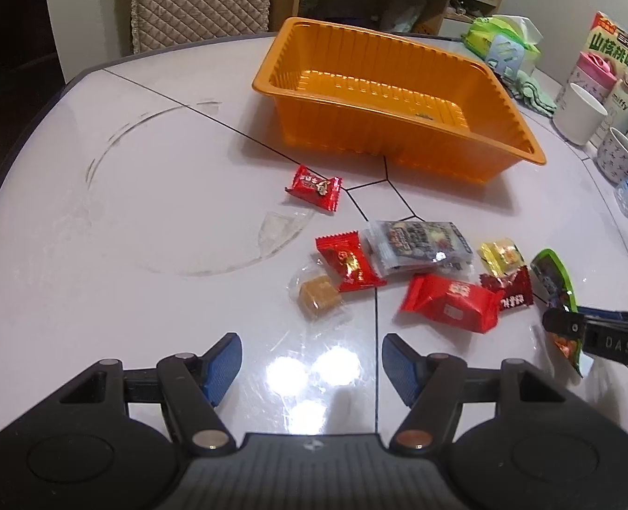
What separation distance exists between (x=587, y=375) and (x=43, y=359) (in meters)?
0.43

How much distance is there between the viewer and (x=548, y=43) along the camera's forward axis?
0.92m

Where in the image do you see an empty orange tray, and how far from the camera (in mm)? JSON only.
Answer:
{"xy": [392, 146], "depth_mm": 305}

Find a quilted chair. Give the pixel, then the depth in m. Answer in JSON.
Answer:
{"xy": [196, 2], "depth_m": 0.787}

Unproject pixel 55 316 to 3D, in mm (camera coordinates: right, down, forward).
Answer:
(-183, 43, 193)

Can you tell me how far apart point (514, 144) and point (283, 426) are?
1.105ft

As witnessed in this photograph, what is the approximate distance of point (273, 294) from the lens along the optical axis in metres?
0.23

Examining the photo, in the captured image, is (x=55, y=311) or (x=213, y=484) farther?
(x=55, y=311)

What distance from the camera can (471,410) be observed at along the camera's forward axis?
0.658ft

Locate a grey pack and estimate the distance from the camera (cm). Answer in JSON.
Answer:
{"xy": [418, 240], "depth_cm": 24.3}

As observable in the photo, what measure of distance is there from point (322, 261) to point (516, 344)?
16.9 centimetres

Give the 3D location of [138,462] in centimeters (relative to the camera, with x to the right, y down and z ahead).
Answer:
(-3.2, 3.7, 4.8)

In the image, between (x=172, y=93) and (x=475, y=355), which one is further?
(x=172, y=93)

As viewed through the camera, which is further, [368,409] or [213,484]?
[368,409]

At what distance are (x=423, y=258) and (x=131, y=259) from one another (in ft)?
0.68

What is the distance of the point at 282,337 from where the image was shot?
216mm

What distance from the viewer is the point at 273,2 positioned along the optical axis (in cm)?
87.6

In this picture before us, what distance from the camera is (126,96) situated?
33.8cm

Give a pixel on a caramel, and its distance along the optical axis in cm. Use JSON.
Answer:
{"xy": [320, 293], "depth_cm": 21.9}

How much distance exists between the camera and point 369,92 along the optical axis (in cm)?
39.9

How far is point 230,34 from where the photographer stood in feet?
3.01
